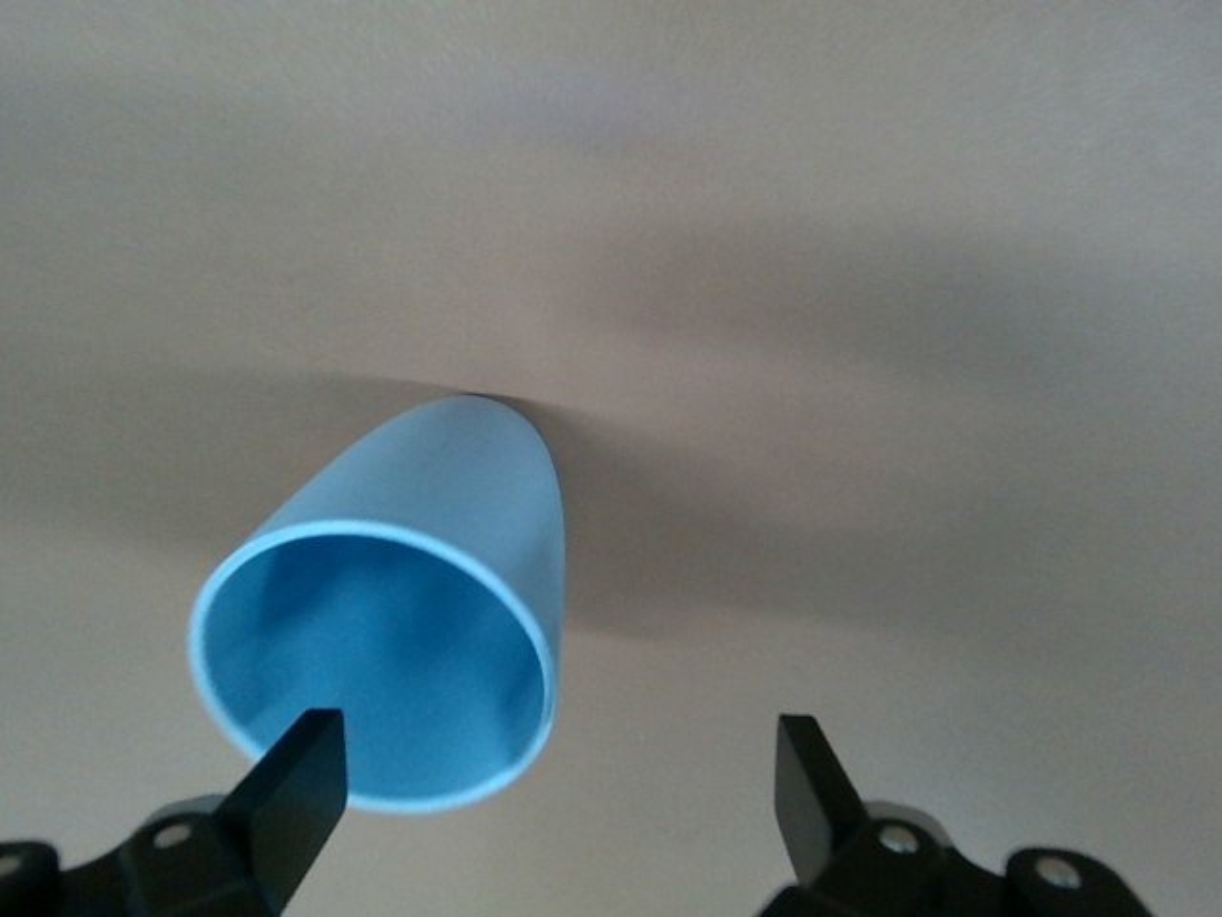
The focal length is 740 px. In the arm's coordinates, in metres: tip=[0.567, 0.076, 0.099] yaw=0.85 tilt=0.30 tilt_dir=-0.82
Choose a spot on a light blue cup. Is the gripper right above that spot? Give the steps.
Light blue cup: pixel (396, 597)
Spot straight below the gripper: (589, 513)
Gap right in the image ≈ -0.056 m
Gap up in the image ≈ -0.006 m
Image right, in the arm's axes = (cos(yaw), sin(yaw)) = (cos(0.85), sin(0.85)) = (0.660, 0.751)
Image up, in the arm's axes = (-sin(yaw), cos(yaw)) = (-0.751, 0.660)
Move = gap right × image right + gap up × image up = -0.056 × (0.660, 0.751) + (-0.006) × (-0.751, 0.660) = (-0.032, -0.046) m
New position = tip + move = (0.567, 0.076) + (-0.032, -0.046) = (0.535, 0.030) m
Length of the move = √((-0.032)² + (-0.046)²) = 0.056 m
Lined up (within 0.02 m)? 0.056 ≥ 0.02, so no
